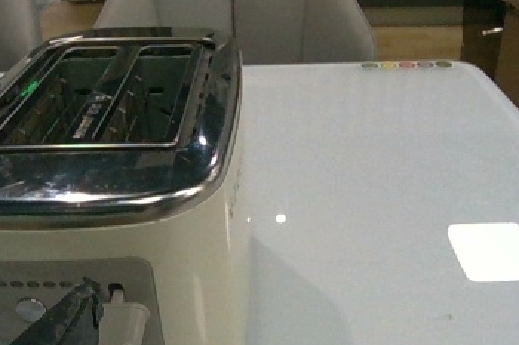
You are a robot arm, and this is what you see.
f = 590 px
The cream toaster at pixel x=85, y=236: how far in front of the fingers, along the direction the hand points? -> about 12.6 centimetres
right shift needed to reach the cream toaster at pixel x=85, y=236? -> nope
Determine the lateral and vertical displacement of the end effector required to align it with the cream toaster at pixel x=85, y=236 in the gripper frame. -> left: 8.8 centimetres; down: 8.7 centimetres
